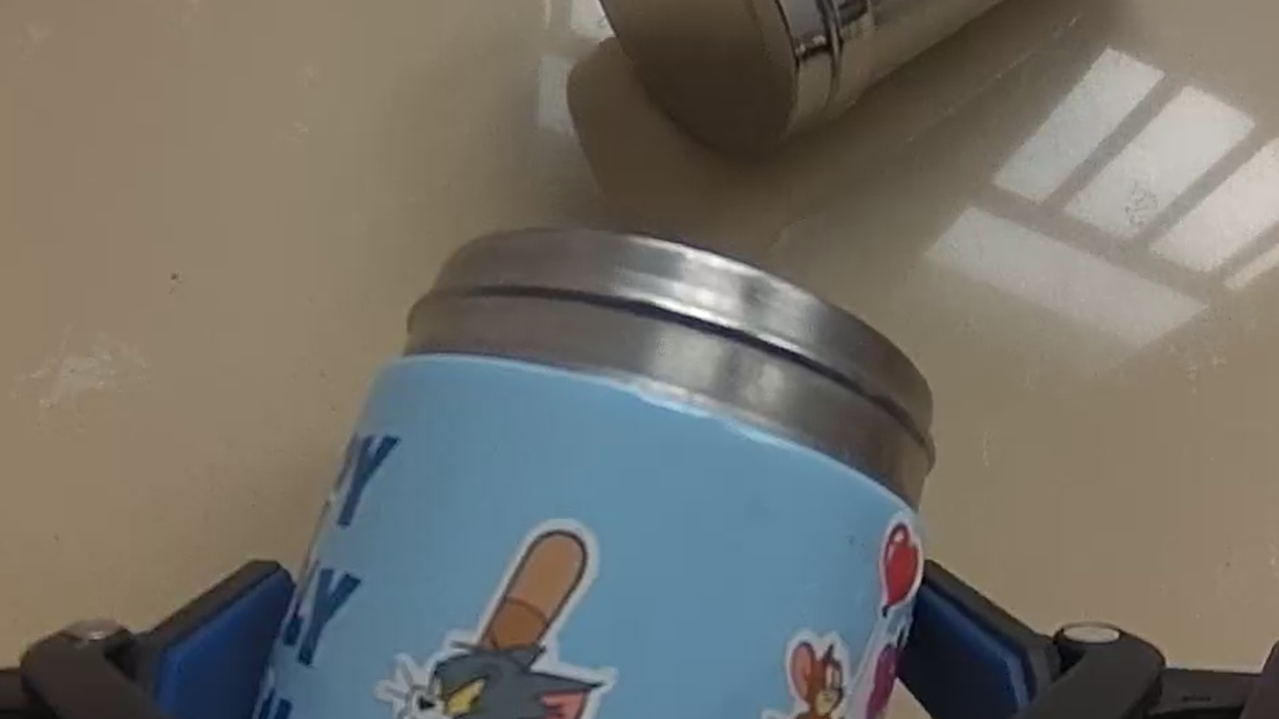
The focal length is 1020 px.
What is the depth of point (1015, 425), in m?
0.193
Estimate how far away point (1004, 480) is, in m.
0.189
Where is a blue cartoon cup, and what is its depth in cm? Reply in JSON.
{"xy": [601, 604], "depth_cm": 9.1}
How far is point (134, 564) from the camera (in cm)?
17.3
